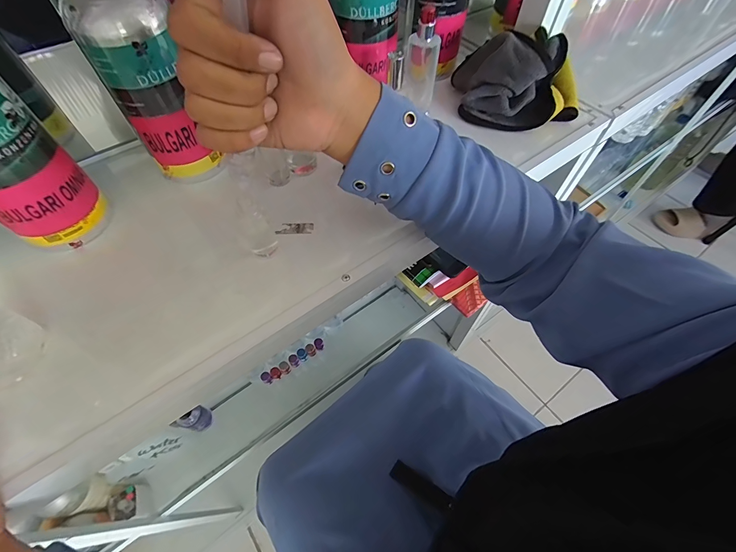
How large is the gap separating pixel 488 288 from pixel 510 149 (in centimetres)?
19.4

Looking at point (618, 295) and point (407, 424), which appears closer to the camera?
point (618, 295)

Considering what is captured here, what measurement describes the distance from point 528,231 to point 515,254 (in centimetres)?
2.1

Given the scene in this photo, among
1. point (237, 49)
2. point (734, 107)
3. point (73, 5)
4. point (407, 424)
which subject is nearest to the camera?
point (237, 49)

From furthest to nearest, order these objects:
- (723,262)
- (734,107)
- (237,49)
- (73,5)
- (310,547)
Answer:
(723,262) → (734,107) → (310,547) → (73,5) → (237,49)

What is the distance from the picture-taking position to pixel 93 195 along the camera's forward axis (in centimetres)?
30.4

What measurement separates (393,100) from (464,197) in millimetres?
87

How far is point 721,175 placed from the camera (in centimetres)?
108.8

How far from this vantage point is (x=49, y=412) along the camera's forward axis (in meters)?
0.242

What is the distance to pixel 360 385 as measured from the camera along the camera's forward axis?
602 millimetres

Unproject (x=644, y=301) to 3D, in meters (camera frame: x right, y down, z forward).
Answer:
(0.192, 0.017, 0.237)

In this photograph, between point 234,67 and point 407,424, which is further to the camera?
point 407,424

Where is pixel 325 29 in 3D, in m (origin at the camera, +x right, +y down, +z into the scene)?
(-0.023, -0.134, 0.186)

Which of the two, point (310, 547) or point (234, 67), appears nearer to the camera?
point (234, 67)

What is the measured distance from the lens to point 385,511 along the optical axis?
47.3 cm

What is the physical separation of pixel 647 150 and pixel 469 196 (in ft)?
4.229

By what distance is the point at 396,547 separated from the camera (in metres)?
0.437

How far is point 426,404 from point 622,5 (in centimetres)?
80.4

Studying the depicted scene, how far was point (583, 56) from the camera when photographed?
0.744 metres

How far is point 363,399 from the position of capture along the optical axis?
0.589 meters

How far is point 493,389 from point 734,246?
139.7 centimetres

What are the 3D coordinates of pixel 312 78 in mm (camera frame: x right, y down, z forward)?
(-31, -112, 195)

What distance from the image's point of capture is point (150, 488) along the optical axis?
843 millimetres
